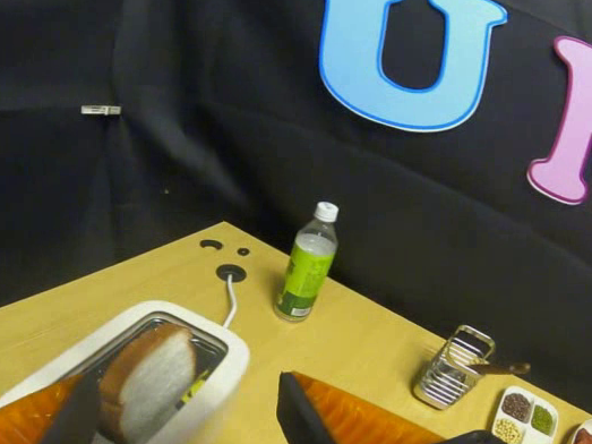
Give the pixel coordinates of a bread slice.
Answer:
[149, 382]

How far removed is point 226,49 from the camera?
28.91 inches

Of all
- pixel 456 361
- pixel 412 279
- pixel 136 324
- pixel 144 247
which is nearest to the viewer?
pixel 136 324

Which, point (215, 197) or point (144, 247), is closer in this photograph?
point (215, 197)

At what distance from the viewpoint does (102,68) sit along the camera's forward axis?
704 mm

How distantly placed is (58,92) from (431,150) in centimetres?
76.2

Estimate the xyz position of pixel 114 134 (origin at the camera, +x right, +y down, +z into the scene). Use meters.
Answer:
(-0.435, -0.257, 0.815)

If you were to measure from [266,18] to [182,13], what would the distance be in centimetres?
24.1

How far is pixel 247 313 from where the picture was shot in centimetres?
58.8

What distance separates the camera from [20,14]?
468mm

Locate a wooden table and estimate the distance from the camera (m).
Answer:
(187,289), 0.601 m

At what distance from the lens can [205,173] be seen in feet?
2.901

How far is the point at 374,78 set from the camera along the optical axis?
0.626 m

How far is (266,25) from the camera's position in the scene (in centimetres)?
67.3

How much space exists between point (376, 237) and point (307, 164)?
0.706 feet

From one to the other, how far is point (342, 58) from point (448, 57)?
0.667ft

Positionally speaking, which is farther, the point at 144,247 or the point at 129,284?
the point at 144,247

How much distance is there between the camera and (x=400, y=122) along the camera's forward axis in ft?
2.080

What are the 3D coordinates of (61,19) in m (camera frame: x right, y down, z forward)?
(-0.449, -0.507, 0.555)
